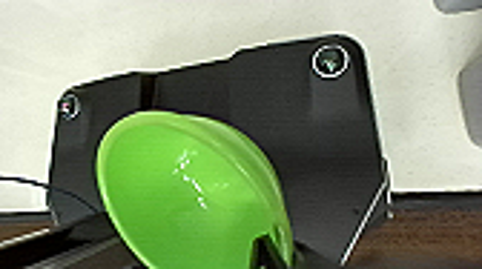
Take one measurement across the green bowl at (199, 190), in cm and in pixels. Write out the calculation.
True size ≈ 10.2 cm
Edge pixels: (101, 190), (279, 190)
Size in pixels = 279 - 101 = 178 px
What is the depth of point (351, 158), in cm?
39.0
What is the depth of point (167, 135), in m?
0.155
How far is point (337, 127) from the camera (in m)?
0.404
